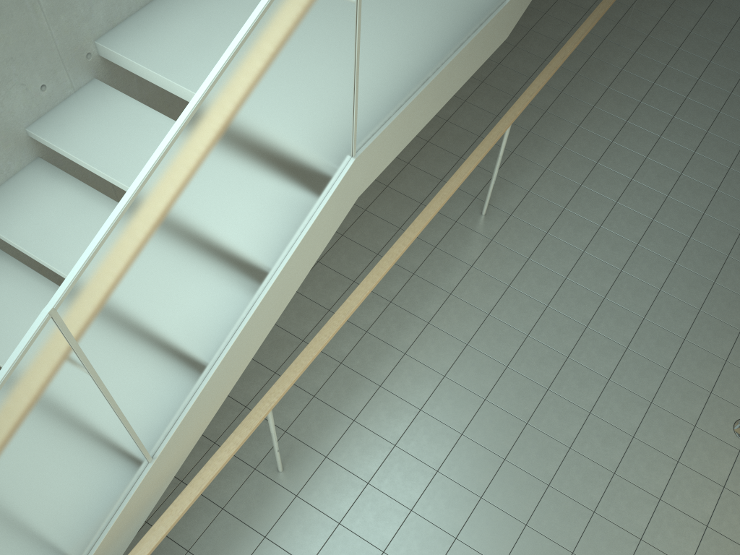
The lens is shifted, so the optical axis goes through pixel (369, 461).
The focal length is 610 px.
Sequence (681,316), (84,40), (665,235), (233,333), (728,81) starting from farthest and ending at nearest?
1. (728,81)
2. (665,235)
3. (681,316)
4. (84,40)
5. (233,333)

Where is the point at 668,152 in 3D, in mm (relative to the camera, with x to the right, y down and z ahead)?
(2576, -2666, 5306)

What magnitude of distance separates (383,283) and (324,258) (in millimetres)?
492

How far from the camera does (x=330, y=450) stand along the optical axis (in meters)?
3.97

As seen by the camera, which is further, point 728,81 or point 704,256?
point 728,81

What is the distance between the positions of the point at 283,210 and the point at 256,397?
176 centimetres

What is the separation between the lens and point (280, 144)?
223 cm

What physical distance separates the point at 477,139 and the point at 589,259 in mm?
1511

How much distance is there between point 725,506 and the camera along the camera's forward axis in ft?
13.0

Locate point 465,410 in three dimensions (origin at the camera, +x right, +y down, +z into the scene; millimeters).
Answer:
(646, -340, 4143)

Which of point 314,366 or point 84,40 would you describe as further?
point 314,366

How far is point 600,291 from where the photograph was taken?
463cm

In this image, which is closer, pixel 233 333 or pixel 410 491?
pixel 233 333

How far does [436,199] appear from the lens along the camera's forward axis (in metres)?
3.76

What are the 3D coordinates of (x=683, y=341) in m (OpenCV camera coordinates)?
(2.29, -0.87, 4.48)

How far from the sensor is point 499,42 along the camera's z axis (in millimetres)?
3510

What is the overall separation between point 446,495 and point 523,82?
13.6 feet

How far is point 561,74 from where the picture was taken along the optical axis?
5666 millimetres

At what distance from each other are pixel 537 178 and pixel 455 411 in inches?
93.4

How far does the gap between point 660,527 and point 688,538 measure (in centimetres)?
18

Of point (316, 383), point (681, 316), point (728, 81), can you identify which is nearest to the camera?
point (316, 383)

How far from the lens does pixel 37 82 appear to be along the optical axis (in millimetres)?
2951

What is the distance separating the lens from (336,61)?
226 cm
